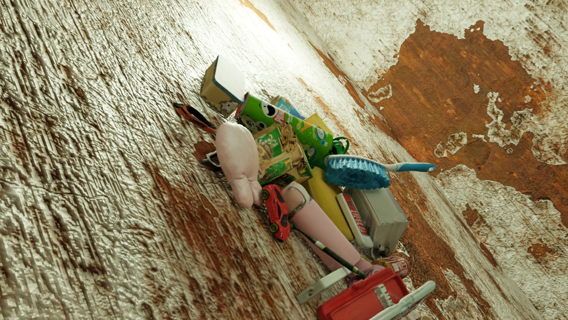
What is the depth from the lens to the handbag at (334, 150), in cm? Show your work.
Opposite edges: (311, 167), (348, 139)
Physical size across the view ~ 12.4 cm
Apparent size = sqrt((348 - 311)**2 + (167 - 139)**2) = 46 px
Focal length ~ 410 px
Distance = focal length * physical size / apparent size = 410 * 12.4 / 46 = 110.5 cm
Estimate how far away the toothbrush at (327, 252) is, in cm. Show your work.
Opposite edges: (289, 223), (365, 278)
Physical size across the view ~ 17.1 cm
Apparent size = sqrt((365 - 289)**2 + (278 - 223)**2) = 94 px
Distance = focal length * physical size / apparent size = 410 * 17.1 / 94 = 74.6 cm
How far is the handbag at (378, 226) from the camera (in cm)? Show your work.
Opposite edges: (358, 189), (387, 256)
Physical size across the view ~ 18.4 cm
Apparent size = sqrt((387 - 358)**2 + (256 - 189)**2) = 73 px
Distance = focal length * physical size / apparent size = 410 * 18.4 / 73 = 103.3 cm
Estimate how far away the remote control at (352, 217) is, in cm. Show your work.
Opposite edges: (340, 192), (367, 248)
Physical size across the view ~ 14.1 cm
Apparent size = sqrt((367 - 340)**2 + (248 - 192)**2) = 62 px
Distance = focal length * physical size / apparent size = 410 * 14.1 / 62 = 93.2 cm
